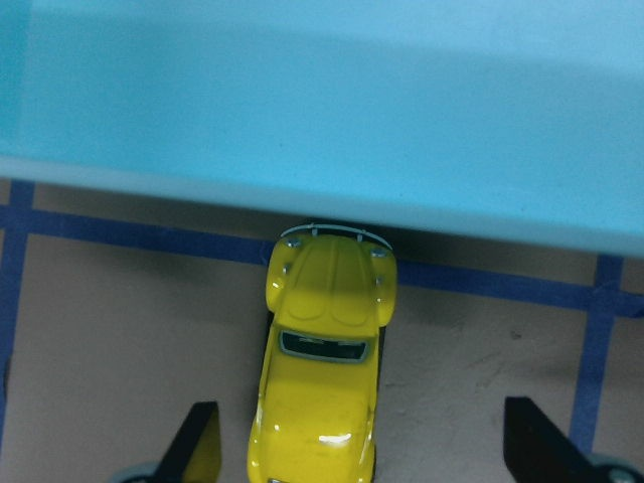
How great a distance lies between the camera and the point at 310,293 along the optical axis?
16.1 centimetres

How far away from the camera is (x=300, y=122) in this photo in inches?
7.28

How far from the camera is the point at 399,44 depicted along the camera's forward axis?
0.18 metres

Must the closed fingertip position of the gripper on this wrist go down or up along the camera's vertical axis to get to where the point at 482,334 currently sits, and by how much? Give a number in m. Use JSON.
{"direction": "up", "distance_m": 0.021}

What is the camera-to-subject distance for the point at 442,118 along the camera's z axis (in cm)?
18.4

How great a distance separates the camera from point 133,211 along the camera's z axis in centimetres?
19.0

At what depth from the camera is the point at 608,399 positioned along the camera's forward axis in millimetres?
186

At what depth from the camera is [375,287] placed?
16.6 cm

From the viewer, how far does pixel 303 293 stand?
161mm

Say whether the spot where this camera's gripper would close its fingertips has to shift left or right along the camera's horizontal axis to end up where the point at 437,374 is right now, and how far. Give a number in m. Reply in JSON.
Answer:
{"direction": "right", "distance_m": 0.033}

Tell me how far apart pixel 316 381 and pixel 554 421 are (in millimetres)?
106

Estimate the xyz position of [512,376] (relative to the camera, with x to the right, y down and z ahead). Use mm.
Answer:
(74, 56, 187)

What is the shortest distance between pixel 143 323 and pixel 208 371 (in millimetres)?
33

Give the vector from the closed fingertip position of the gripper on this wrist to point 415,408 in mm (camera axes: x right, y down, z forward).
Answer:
(24, 9, 29)

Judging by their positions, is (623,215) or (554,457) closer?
(554,457)

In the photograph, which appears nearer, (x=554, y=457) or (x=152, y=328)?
(x=554, y=457)

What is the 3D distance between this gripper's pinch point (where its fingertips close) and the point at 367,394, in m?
0.01

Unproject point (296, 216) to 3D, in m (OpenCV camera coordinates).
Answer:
(-0.013, -0.009, 0.187)

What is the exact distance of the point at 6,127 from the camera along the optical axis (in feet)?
0.60

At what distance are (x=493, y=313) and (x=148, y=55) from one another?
173 mm

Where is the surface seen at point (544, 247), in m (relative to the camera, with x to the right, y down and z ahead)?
(0.086, 0.003, 0.185)

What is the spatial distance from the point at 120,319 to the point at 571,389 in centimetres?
18.6

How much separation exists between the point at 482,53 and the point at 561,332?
4.55 inches

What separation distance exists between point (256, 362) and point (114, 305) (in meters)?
0.06
